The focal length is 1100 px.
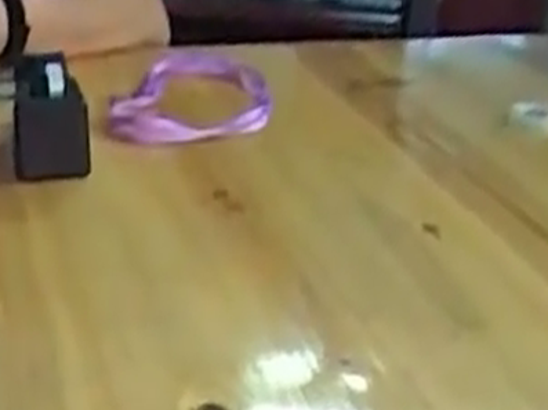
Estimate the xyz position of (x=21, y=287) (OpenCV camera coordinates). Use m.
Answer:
(-0.168, 0.055, 0.718)

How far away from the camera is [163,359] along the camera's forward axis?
2.069 feet

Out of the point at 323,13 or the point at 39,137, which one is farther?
the point at 323,13

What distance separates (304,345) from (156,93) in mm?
507

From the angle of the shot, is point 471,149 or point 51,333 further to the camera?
point 471,149

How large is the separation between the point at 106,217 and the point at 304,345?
0.667 ft

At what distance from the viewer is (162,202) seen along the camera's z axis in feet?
2.60

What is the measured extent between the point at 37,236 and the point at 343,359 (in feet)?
0.84

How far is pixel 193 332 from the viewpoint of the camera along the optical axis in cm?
65.5

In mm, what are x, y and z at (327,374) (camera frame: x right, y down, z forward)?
(30, 96, 621)

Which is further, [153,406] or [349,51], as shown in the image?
[349,51]

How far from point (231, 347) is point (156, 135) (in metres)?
0.36

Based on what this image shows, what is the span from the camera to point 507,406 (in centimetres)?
62.8

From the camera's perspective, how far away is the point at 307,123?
3.176 ft

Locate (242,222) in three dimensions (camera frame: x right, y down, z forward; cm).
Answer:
(-2.3, 1.3, 78.5)

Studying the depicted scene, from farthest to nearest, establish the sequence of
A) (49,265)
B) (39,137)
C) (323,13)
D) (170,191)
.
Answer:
(323,13) → (39,137) → (170,191) → (49,265)

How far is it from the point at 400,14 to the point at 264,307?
1420 mm

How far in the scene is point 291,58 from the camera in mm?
1155

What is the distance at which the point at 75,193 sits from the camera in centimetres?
82.9

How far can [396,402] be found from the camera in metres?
0.61

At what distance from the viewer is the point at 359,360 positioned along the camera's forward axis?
25.20 inches

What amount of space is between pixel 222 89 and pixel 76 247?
0.39 metres

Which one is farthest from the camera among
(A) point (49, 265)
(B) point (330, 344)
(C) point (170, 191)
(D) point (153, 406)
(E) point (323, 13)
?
(E) point (323, 13)
